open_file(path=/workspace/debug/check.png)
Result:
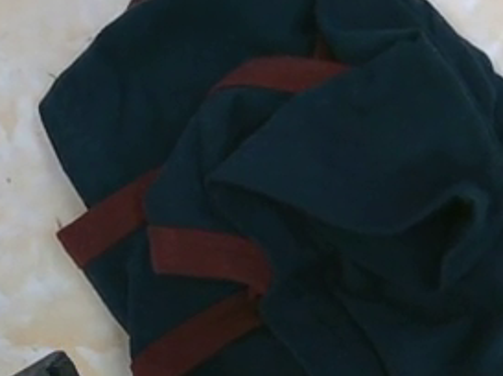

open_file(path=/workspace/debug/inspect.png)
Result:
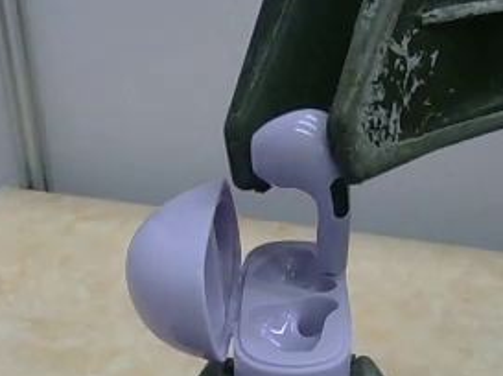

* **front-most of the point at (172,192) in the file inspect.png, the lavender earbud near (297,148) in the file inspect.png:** The lavender earbud near (297,148) in the file inspect.png.
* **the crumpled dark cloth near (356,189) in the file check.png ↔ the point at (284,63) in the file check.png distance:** 57 millimetres.
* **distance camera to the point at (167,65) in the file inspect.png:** 874 millimetres.
